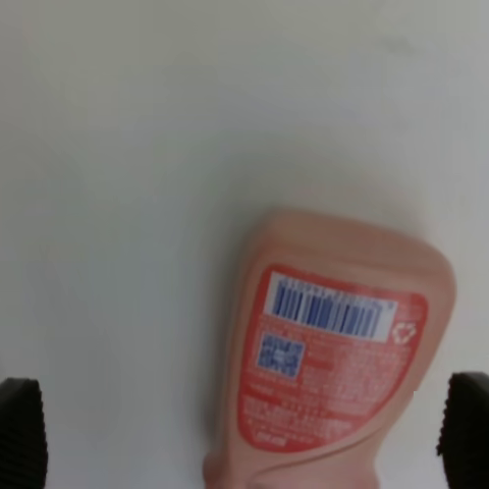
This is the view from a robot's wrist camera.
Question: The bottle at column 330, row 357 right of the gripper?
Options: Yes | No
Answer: Yes

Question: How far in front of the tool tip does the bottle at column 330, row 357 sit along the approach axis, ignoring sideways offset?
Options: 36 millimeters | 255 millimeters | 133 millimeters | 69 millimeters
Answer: 36 millimeters

